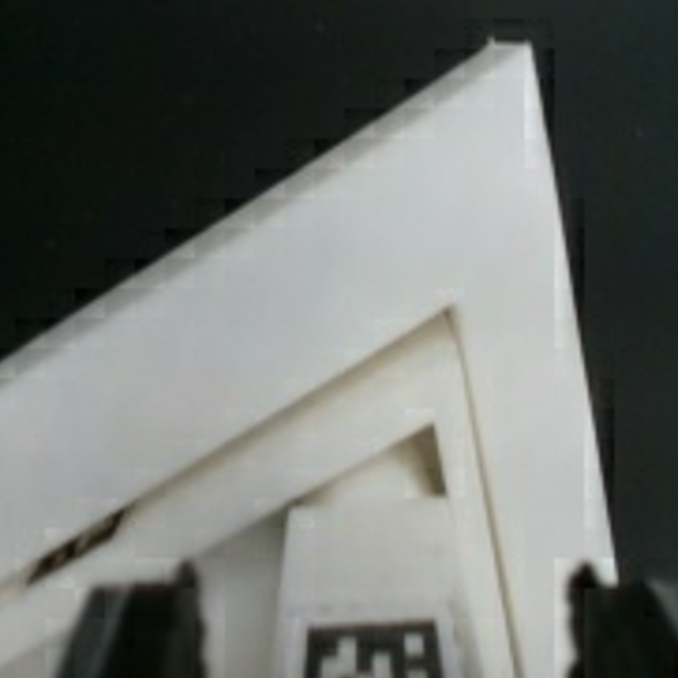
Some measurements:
Query: Give me the depth of the surface at (275, 294). [cm]
Result: 10.9
Query: Which is the closer of the two, the surface at (421, 207) or the surface at (567, 241)?
Result: surface at (421, 207)
Query: From this vantage point, how far off is the surface at (20, 496), in cm?
Result: 11.6
